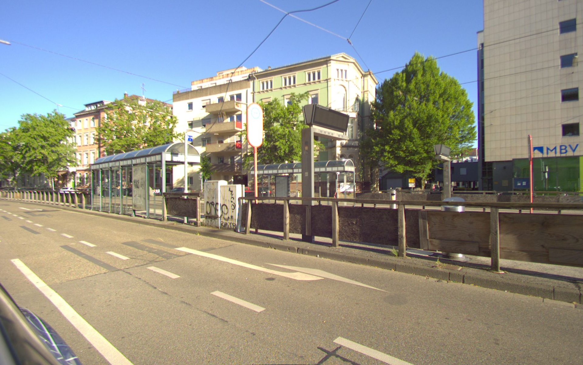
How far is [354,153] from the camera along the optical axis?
34906 mm

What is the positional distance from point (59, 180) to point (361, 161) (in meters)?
62.2

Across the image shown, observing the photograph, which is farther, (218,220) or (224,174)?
(224,174)

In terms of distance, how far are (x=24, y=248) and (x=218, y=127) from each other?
35454 mm

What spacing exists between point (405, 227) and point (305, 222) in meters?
2.34

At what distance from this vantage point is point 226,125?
40941 millimetres

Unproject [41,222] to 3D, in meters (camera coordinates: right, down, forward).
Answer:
(-10.45, 1.70, 12.89)

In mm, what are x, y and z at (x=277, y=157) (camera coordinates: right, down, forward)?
(-1060, -2520, 33226)

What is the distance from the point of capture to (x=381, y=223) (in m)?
5.82

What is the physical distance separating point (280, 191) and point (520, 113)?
90.4ft

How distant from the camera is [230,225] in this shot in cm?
889

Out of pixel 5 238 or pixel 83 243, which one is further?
pixel 5 238

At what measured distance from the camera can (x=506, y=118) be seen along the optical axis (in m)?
32.6

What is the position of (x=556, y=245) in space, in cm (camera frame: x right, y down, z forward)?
(369, 84, 416)

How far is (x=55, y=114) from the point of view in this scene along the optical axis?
5688cm

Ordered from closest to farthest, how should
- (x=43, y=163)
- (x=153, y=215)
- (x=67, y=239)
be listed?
1. (x=67, y=239)
2. (x=153, y=215)
3. (x=43, y=163)

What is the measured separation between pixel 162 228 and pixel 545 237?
9880mm

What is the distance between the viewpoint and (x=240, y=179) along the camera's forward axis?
1638 inches

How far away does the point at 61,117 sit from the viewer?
5747 cm

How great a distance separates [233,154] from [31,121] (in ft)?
130

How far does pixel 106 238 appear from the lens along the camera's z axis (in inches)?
342

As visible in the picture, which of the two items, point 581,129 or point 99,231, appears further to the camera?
point 581,129

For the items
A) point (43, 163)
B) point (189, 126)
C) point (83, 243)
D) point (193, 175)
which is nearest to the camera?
point (83, 243)
